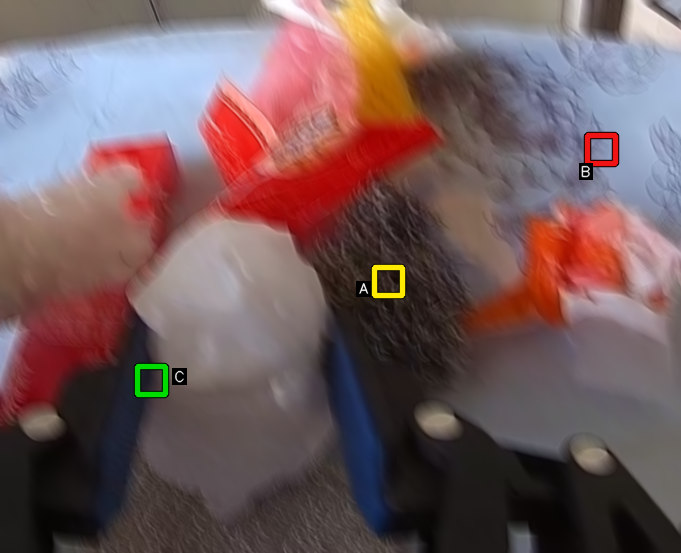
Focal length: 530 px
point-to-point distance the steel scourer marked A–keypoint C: 7.3 centimeters
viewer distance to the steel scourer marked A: 15.2 centimeters
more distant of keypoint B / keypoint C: Keypoint B
